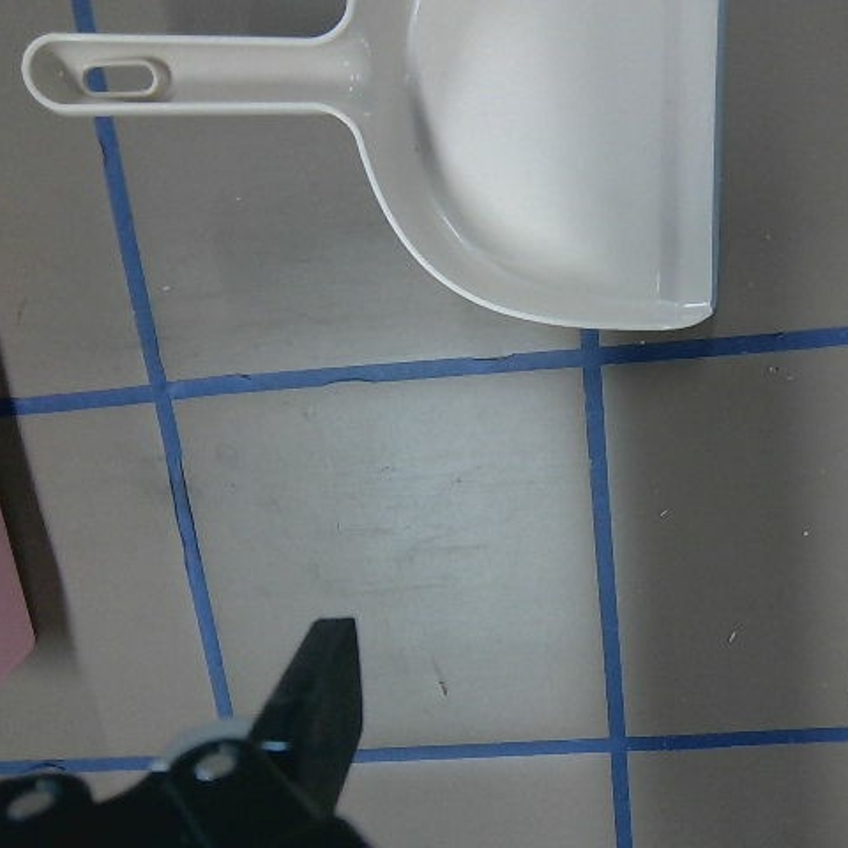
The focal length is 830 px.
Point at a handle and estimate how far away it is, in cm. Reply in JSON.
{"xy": [193, 75], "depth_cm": 33.8}
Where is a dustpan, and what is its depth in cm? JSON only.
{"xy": [539, 136], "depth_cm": 40.5}
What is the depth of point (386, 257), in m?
0.430
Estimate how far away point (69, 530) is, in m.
0.479
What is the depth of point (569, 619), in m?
0.477
